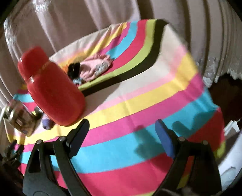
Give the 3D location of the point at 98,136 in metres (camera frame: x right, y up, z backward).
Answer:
(-0.050, -0.090, -0.182)

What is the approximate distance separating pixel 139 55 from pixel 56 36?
44.3cm

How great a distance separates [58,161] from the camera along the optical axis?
1.66 inches

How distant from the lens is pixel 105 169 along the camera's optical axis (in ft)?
0.423

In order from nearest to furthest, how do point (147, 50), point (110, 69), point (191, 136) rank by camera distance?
point (191, 136) < point (147, 50) < point (110, 69)

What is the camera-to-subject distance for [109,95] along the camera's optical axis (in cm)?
25.9

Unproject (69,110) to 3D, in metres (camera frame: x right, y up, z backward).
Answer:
(-0.134, -0.040, -0.211)

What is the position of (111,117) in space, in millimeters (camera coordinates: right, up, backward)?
(-25, -51, -211)

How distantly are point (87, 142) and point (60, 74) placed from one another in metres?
0.180

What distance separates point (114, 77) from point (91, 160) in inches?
10.31

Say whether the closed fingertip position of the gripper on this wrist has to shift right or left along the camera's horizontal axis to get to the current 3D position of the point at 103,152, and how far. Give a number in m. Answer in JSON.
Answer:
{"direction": "left", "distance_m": 0.039}

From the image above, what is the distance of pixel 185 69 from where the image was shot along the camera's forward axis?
0.169 meters

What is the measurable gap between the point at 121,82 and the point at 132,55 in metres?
0.125

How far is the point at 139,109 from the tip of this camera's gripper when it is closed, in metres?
0.084

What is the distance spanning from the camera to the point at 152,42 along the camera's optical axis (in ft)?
0.805

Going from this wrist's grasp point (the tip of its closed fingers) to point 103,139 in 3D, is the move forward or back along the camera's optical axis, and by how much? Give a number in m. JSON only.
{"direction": "forward", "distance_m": 0.046}

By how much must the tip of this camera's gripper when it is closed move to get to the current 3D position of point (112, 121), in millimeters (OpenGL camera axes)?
(-24, -22, -74)

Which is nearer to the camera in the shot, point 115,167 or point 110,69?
point 115,167

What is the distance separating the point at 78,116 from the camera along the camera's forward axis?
227 mm

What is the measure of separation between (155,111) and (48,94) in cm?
24.7

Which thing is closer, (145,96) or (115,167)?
(115,167)

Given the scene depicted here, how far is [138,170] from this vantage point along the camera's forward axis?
0.389 feet

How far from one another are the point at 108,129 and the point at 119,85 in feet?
0.461

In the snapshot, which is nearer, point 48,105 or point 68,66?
point 48,105

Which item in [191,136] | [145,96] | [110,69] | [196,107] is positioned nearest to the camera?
[191,136]

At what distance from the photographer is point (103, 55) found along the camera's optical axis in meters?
0.363

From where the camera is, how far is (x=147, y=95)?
0.735ft
